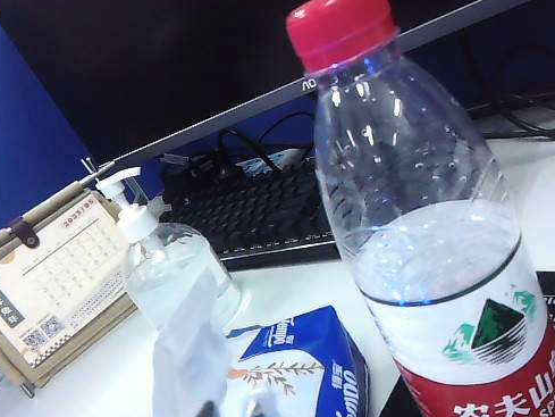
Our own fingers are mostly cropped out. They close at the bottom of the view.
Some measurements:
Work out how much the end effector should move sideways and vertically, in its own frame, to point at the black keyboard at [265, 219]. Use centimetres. Move 1.5 cm left and 20.7 cm down.
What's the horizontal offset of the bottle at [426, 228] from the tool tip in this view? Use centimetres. Maybe 5.3 cm right.
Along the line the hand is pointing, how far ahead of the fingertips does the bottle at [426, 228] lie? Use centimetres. That'd be 7.4 cm.
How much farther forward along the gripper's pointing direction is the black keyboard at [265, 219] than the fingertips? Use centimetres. About 38.4 cm.
